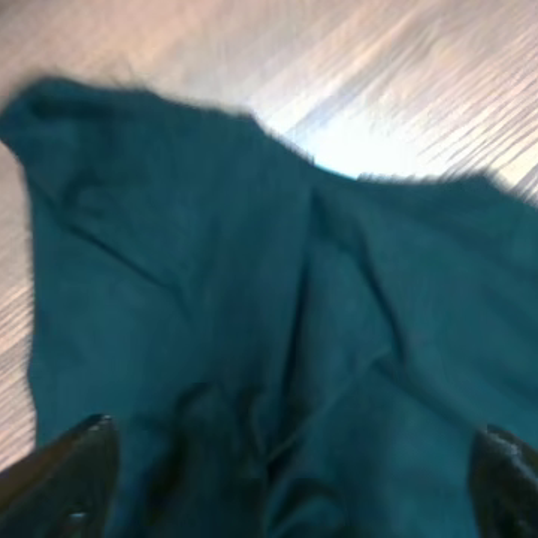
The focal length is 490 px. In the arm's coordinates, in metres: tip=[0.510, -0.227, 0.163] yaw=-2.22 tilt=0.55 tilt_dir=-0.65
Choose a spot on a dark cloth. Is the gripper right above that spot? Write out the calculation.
Dark cloth: at (304, 319)
Going straight down, the gripper lands at: (295, 363)
Gap right in the picture ≈ 0.005 m
Gap up in the picture ≈ 0.024 m
Picture right, in the arm's axes = (cos(yaw), sin(yaw)) = (cos(-2.22), sin(-2.22)) = (-0.605, -0.797)
Picture up, in the arm's axes = (-sin(yaw), cos(yaw)) = (0.797, -0.605)
Move = gap right · picture right + gap up · picture up = 0.005 · (-0.605, -0.797) + 0.024 · (0.797, -0.605) = (0.016, -0.019) m
Target = tip + move = (0.510, -0.227) + (0.016, -0.019) = (0.526, -0.246) m
Length of the move = √(0.016² + (-0.019)²) = 0.025 m
Lined up (within 0.02 m)? 0.025 ≥ 0.02, so no
